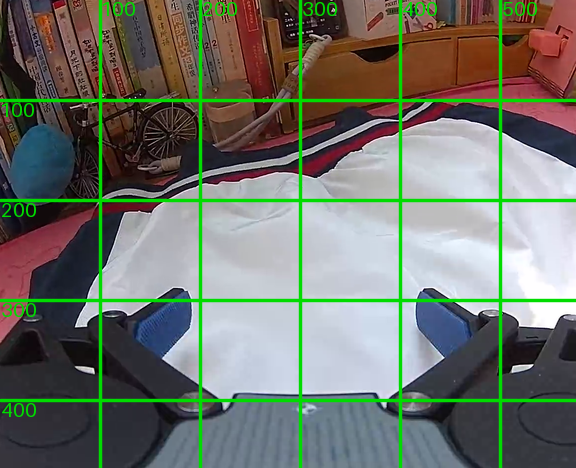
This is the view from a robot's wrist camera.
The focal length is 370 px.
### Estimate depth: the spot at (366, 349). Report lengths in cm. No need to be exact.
16 centimeters

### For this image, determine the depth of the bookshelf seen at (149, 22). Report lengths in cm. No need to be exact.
32 centimeters

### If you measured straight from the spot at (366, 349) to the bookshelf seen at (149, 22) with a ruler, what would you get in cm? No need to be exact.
37 centimeters

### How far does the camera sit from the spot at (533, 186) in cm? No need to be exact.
21 centimeters

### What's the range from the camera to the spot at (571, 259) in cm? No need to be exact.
17 centimeters

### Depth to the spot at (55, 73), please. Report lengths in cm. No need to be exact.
29 centimeters

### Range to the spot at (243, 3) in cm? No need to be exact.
30 centimeters

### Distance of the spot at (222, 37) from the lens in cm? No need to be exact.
34 centimeters

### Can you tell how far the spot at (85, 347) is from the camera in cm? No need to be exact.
9 centimeters

